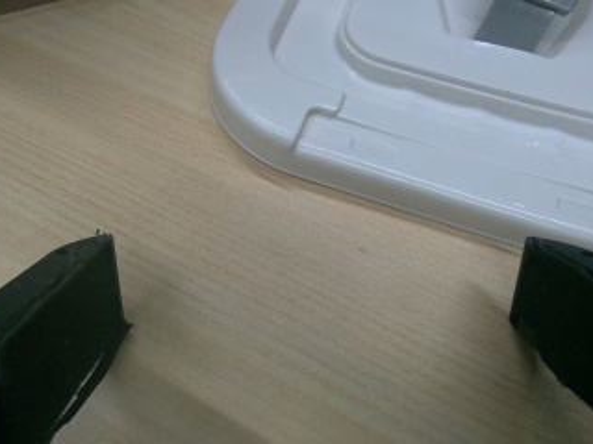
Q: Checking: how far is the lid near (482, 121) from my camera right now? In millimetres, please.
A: ~119 millimetres.
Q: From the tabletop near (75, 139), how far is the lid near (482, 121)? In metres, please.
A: ~0.121 metres.
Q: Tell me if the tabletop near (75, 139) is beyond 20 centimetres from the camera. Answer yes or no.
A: No.
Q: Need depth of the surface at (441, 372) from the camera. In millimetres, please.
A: ~92 millimetres.
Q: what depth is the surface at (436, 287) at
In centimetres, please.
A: ~10.1 centimetres.
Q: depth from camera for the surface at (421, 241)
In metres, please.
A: ~0.107 metres.
